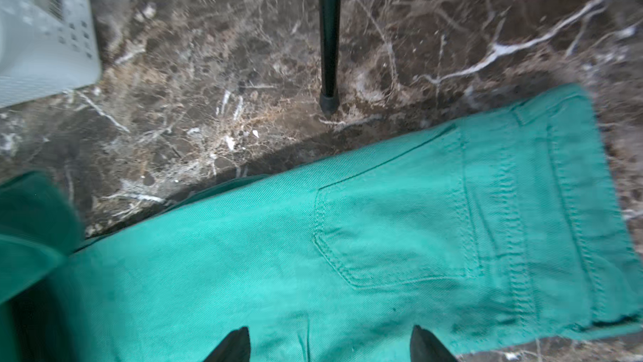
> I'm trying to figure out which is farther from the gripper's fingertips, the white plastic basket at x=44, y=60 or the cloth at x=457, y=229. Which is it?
the white plastic basket
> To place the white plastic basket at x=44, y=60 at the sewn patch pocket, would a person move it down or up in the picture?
down
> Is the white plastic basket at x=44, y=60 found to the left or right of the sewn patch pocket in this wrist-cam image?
left
